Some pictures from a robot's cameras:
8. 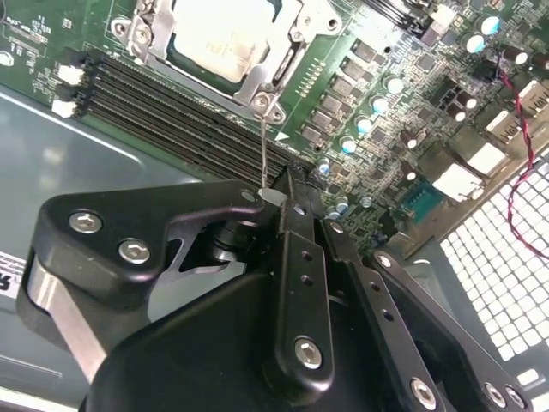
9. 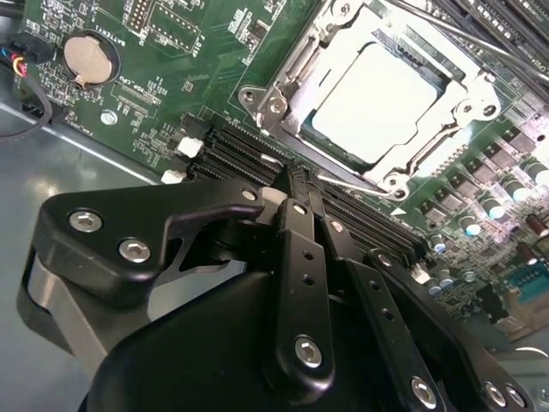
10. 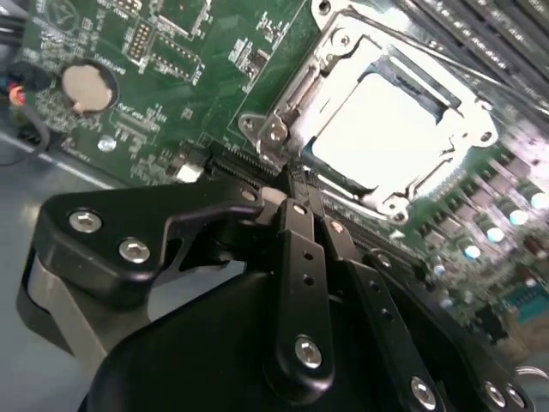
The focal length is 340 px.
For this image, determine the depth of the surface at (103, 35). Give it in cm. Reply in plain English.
About 13.6 cm.
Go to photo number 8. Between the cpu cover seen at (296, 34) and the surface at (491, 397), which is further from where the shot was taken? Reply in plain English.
The cpu cover seen at (296, 34) is more distant.
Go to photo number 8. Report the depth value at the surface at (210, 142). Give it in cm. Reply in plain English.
20.9 cm.
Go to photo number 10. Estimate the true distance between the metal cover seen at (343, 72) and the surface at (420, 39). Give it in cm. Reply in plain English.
They're about 3.2 cm apart.
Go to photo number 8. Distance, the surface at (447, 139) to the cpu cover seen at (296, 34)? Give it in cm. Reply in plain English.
Just about 10.8 cm.
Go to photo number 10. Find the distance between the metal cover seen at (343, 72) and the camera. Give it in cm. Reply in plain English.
Its depth is about 13.5 cm.
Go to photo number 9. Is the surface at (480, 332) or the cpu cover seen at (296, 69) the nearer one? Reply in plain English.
The cpu cover seen at (296, 69) is nearer.
